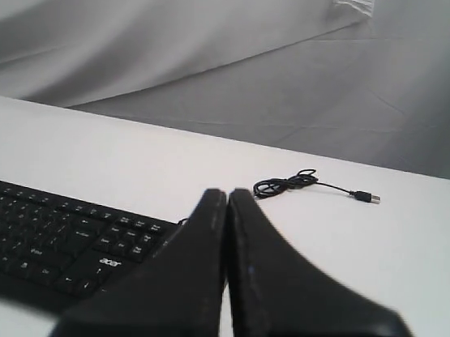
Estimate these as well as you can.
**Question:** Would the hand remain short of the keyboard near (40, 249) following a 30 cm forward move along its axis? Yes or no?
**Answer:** no

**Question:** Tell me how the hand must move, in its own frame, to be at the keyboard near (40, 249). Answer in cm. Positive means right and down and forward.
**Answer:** (-17.7, 17.9, 23.2)

